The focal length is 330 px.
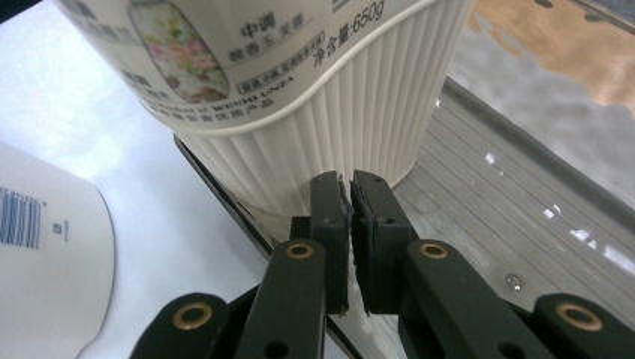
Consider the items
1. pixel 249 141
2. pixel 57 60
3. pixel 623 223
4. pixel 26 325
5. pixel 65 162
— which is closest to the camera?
pixel 249 141

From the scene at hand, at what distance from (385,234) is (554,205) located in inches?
5.59

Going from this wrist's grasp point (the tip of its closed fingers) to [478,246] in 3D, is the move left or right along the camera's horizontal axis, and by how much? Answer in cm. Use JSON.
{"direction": "right", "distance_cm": 7.3}

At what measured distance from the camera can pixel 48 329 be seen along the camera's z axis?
0.450 feet

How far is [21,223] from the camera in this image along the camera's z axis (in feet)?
0.419

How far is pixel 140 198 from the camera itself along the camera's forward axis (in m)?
0.192

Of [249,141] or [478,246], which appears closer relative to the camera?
[249,141]

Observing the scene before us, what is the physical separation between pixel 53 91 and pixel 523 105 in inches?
12.14

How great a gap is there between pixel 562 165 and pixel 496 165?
0.034 metres

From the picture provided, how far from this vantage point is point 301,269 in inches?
2.53

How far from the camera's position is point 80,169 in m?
0.205

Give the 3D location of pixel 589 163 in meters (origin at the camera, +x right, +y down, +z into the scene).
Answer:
(0.142, -0.009, 0.167)

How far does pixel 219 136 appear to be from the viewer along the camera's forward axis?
6.7cm

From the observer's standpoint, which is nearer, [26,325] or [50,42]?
[26,325]

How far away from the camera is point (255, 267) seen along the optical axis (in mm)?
170

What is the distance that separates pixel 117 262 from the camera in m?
0.179

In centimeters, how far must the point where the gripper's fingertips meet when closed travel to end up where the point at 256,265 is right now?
7.9

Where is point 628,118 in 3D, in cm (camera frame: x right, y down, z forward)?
(13.4, -2.6, 13.9)

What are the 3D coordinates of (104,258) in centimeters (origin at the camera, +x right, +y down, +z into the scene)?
(-11.1, 4.1, 16.8)

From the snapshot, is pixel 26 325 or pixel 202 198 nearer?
pixel 26 325

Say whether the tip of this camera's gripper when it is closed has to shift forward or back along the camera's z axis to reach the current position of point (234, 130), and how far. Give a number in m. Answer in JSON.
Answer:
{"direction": "back", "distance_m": 0.047}

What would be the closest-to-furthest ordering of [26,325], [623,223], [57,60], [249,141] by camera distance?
[249,141] → [26,325] → [623,223] → [57,60]

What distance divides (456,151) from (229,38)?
0.167 meters

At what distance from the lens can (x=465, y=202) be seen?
0.568ft

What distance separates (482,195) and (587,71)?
7.1 cm

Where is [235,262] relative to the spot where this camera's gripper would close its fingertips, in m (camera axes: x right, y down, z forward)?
(-0.051, 0.035, 0.059)

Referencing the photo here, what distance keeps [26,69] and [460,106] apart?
0.312 metres
